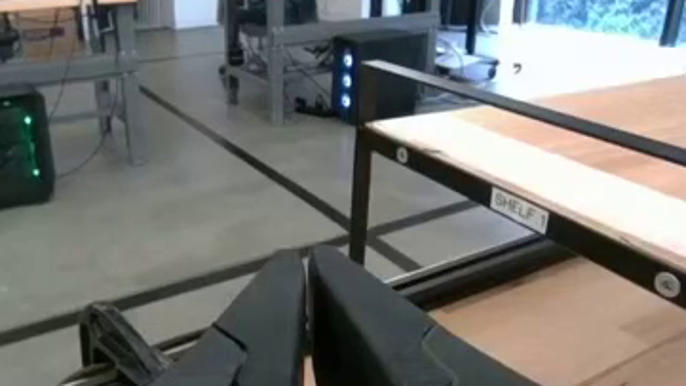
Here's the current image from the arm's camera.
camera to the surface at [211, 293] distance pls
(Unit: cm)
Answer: Around 192.1 centimetres
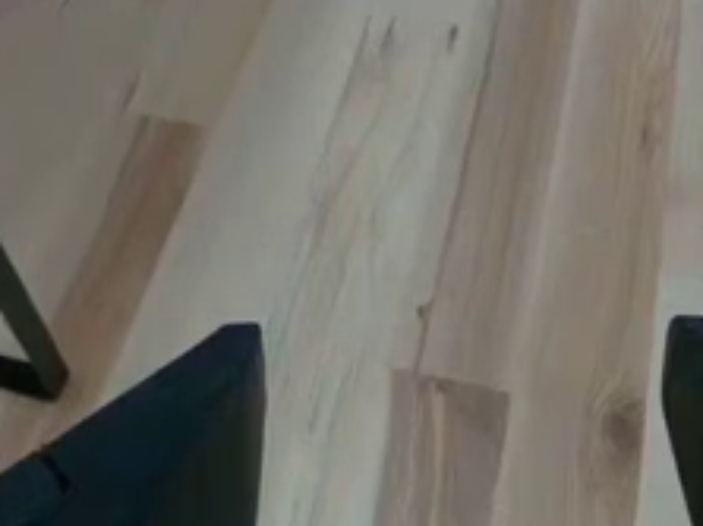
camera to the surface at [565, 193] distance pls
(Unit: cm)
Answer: Around 38.6 centimetres
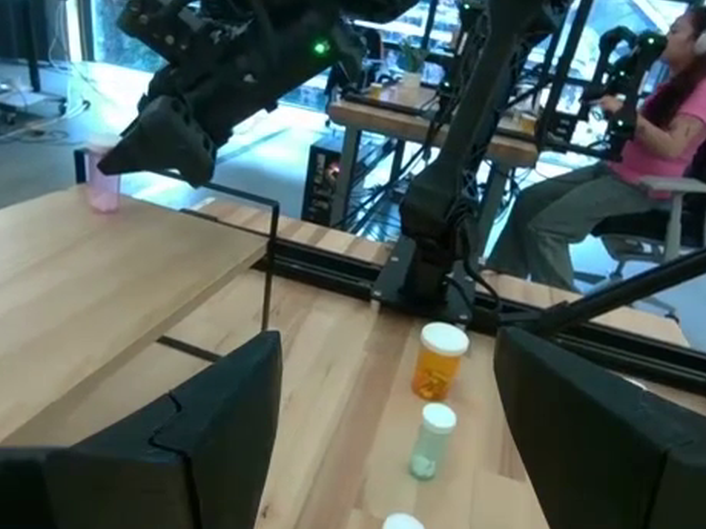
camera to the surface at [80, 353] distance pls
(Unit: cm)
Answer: Around 25.9 centimetres
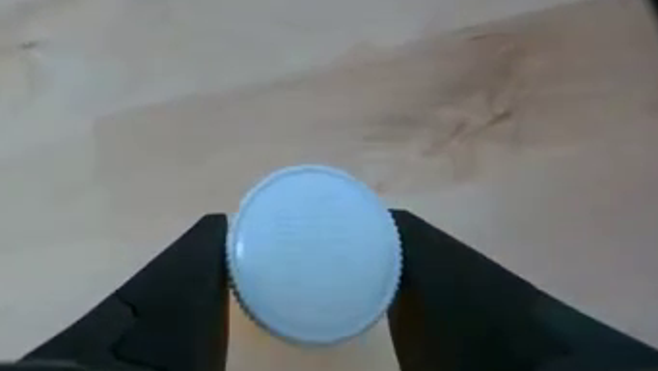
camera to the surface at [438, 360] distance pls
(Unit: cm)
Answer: Around 8.5 centimetres
